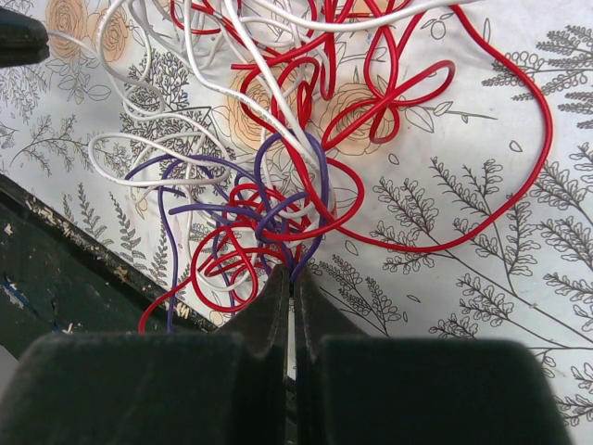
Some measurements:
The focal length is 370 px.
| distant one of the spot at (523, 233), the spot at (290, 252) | the spot at (290, 252) |
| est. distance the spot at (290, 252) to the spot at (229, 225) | 3.4 centimeters |
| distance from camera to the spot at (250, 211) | 13.9 centimeters |
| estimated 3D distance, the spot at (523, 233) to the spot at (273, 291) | 8.0 centimeters |
